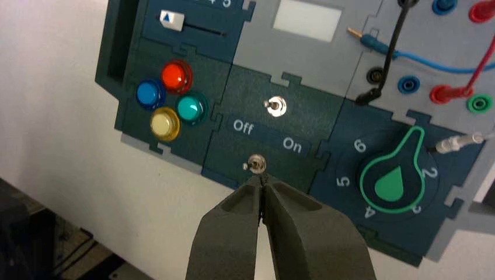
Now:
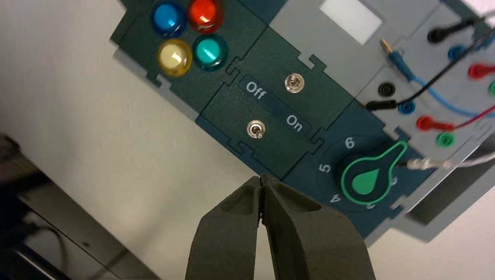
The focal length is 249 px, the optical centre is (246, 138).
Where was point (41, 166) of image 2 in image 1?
[111, 247]
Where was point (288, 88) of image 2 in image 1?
[272, 113]
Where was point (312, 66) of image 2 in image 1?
[287, 83]
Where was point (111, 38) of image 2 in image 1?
[115, 127]
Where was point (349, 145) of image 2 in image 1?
[361, 148]
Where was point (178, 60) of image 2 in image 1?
[168, 125]
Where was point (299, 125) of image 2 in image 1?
[298, 146]
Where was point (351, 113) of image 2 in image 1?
[347, 114]
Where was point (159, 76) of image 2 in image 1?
[159, 144]
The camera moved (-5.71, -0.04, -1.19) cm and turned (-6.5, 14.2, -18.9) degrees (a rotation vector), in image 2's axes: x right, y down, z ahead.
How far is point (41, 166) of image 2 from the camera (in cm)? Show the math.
In image 1: (111, 247)
Lens distortion: small
Corrected for the turn = (111, 247) rotated by (6.5, -14.2, 18.9) degrees = (-6, 166)
Disparity in x = -6 - 41 = -47 px
Pixels from centre = -6 - 246 = -252 px
Depth = (focal length * move right - pixels from centre * move ahead) / disparity = (249 * (-5.71) - (-252) * (-1.19)) / (-47) = (-1421.79 - 299.88) / (-47) = -1721.67 / (-47) = 36.6 cm
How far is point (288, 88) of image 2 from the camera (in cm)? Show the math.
In image 1: (272, 113)
Lens distortion: small
Corrected for the turn = (272, 113) rotated by (6.5, -14.2, 18.9) degrees = (223, 84)
Disparity in x = 223 - 288 = -65 px
Pixels from centre = 223 - 246 = -23 px
Depth = (focal length * move right - pixels from centre * move ahead) / disparity = (249 * (-5.71) - (-23) * (-1.19)) / (-65) = (-1421.79 - 27.37) / (-65) = -1449.16 / (-65) = 22.3 cm
